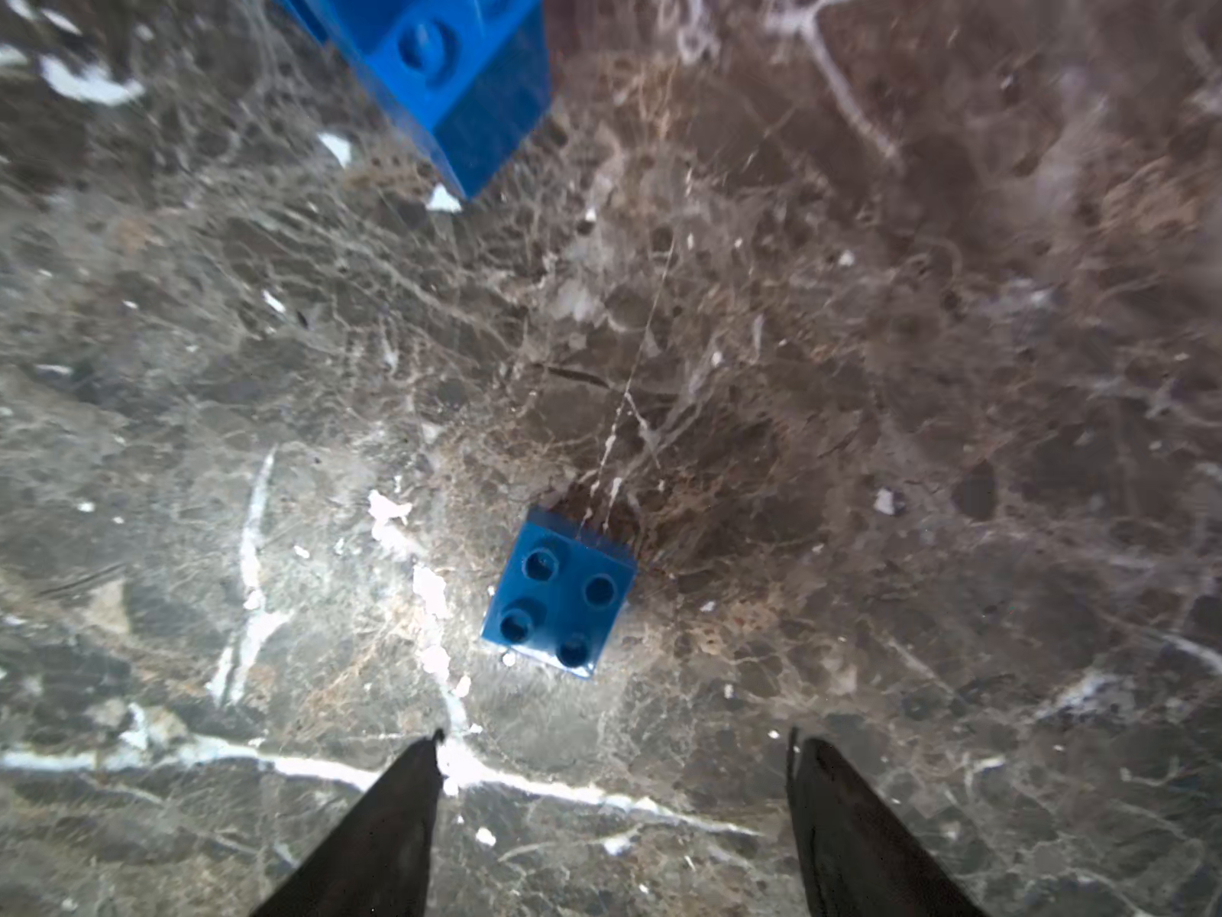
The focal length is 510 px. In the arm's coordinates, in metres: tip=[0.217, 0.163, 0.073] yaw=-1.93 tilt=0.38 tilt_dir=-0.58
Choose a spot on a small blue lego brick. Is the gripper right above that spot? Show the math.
Small blue lego brick: pixel (567, 578)
Where the gripper would land: (603, 660)
Error right in the image: about -0.009 m
Error up in the image: about 0.021 m
Image right, in the arm's axes = (cos(yaw), sin(yaw)) = (cos(-1.93), sin(-1.93)) = (-0.352, -0.936)
Image up, in the arm's axes = (-sin(yaw), cos(yaw)) = (0.936, -0.352)
Move = error right * image right + error up * image up = -0.009 * (-0.352, -0.936) + 0.021 * (0.936, -0.352) = (0.023, 0.001) m
New position = tip + move = (0.217, 0.163) + (0.023, 0.001) = (0.240, 0.164) m
Distance to move = sqrt(0.023^2 + 0.001^2) = 0.023 m
Lined up (within 0.02 m)? 0.023 >= 0.02, so no
